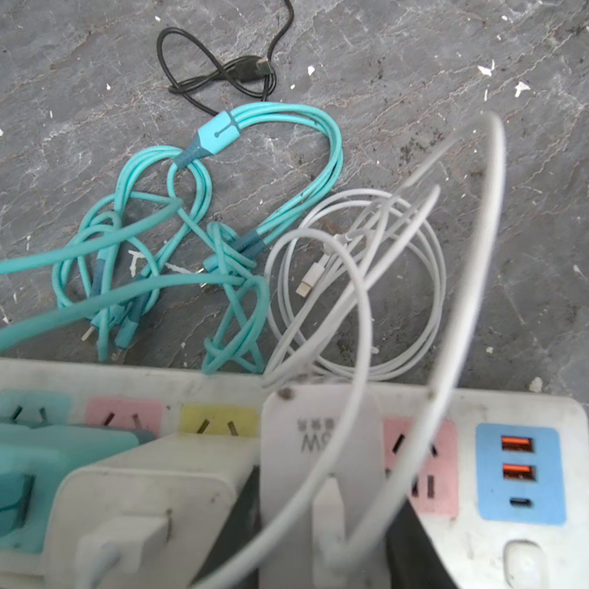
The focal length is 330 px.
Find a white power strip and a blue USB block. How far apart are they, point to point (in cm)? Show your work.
White power strip: pixel (515, 538), depth ≈ 11.9 cm
Blue USB block: pixel (522, 495), depth ≈ 12.2 cm
Offset across the image ≈ 1.3 cm
Depth offset = 12.2 - 11.9 = 0.3 cm
Distance = sqrt(offset across the image^2 + depth offset^2) = sqrt(1.3^2 + 0.3^2) = 1.3 cm
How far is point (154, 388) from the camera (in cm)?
14.7
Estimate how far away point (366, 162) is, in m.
0.201
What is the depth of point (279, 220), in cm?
18.7
